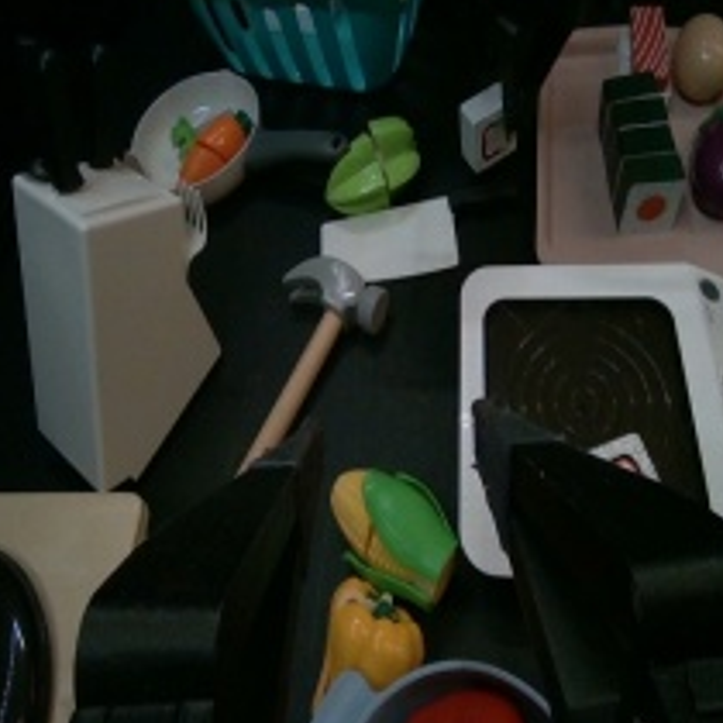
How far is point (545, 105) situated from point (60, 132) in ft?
1.19

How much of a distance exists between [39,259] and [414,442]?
0.24 m

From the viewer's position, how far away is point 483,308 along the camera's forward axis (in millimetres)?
348

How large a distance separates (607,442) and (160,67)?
523mm

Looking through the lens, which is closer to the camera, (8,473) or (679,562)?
(679,562)

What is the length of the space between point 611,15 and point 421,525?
417 mm

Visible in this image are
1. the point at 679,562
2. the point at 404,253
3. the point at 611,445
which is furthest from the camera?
the point at 404,253

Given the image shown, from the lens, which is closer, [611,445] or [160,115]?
[611,445]

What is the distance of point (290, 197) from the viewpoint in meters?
0.46

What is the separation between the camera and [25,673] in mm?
285

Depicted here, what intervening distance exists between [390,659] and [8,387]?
34.9 cm

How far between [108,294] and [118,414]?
0.199 feet

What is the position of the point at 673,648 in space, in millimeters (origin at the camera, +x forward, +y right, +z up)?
(59, 35, -24)

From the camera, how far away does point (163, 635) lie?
0.06 m

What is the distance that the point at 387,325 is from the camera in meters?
0.39

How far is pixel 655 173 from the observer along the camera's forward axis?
35.9 cm

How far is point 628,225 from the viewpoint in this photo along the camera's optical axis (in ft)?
1.26

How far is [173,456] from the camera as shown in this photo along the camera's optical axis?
0.38 meters

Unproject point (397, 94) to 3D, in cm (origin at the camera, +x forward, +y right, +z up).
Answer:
(49.3, 3.4, 18.5)

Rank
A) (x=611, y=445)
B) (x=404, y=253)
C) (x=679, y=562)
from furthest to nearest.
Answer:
(x=404, y=253) > (x=611, y=445) > (x=679, y=562)

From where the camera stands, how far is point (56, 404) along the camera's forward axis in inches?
14.10

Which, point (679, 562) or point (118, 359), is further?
point (118, 359)

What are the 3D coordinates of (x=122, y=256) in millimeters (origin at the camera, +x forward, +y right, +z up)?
(317, -139, 46)
